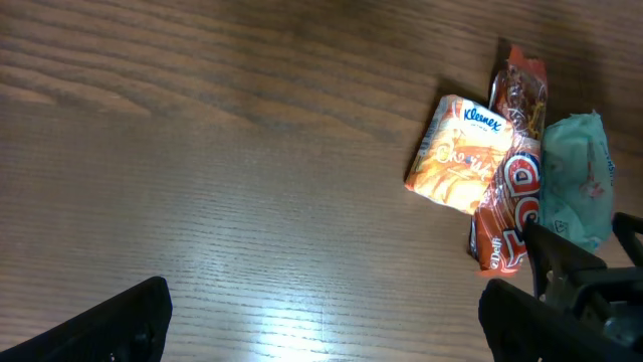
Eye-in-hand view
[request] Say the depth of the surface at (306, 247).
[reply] Roughly 253 millimetres.
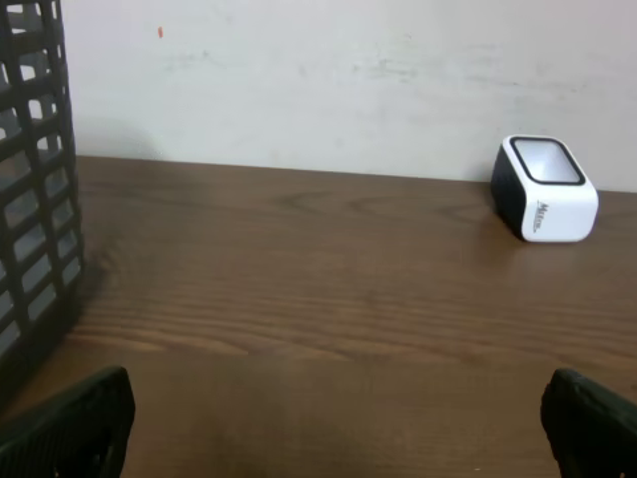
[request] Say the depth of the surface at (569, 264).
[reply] Roughly 443 millimetres.
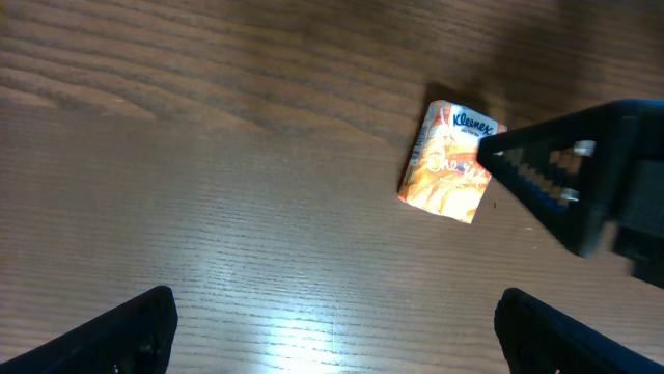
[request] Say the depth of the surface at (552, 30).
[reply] Roughly 255 millimetres.
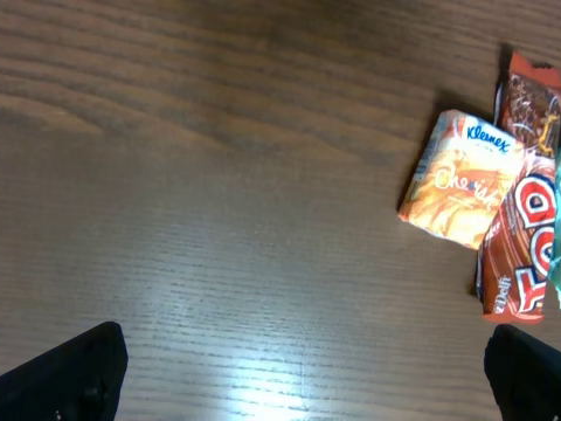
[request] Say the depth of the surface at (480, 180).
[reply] Roughly 222 millimetres.
